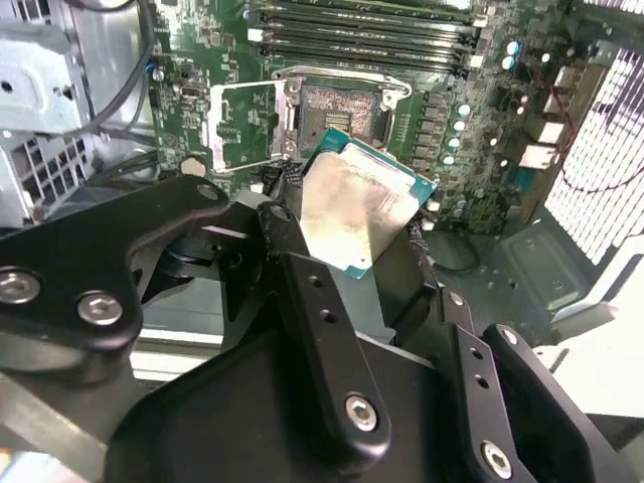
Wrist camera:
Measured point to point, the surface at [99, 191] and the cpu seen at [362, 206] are 300 millimetres apart.
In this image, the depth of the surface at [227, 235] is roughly 103 millimetres.
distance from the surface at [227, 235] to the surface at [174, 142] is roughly 248 millimetres
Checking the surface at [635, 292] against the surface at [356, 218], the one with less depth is the surface at [356, 218].
